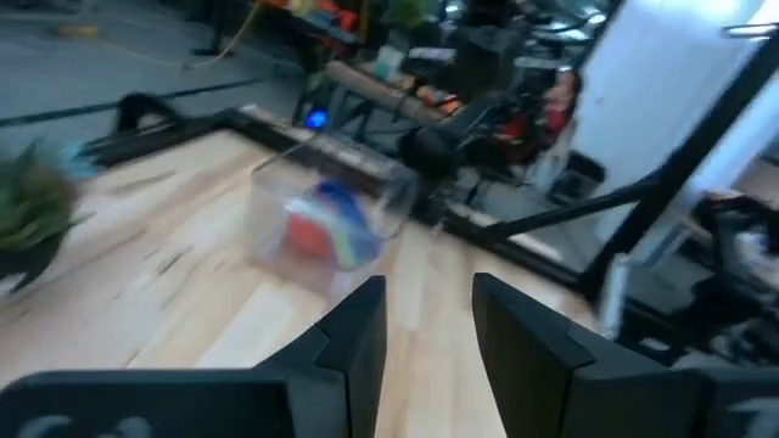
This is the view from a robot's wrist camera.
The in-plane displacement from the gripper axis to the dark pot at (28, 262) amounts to 25.9 cm left and 6.0 cm down.
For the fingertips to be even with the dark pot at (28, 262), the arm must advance 14.3 cm.
